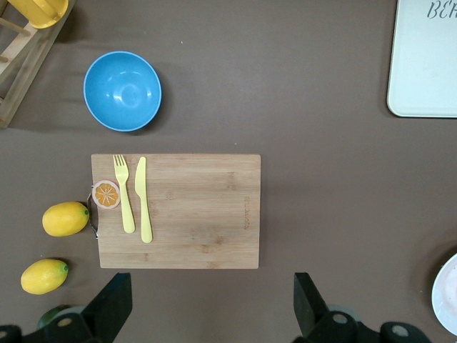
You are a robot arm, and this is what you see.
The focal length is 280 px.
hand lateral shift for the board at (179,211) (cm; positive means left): +9.2
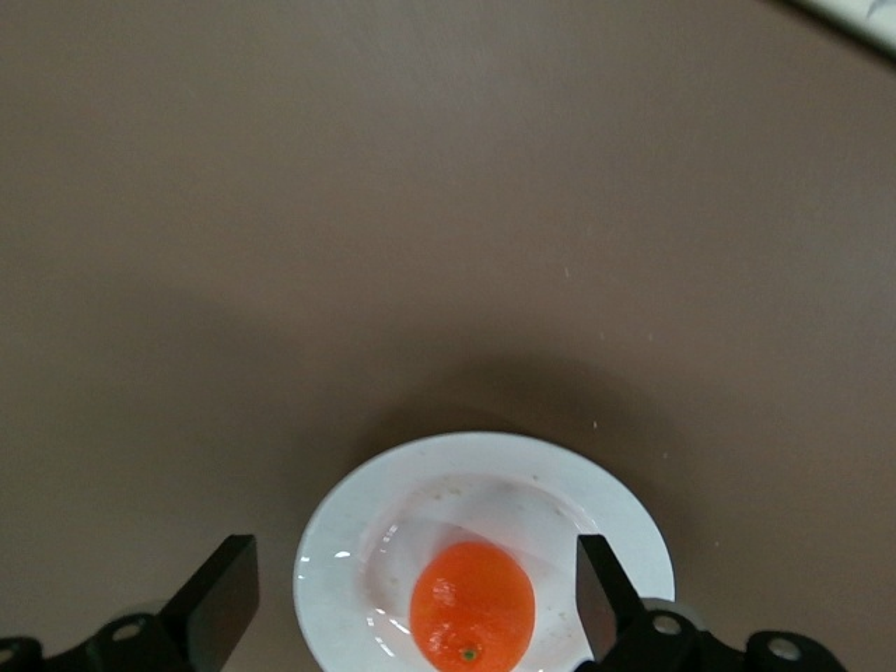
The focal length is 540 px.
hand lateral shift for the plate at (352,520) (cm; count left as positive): +5.0
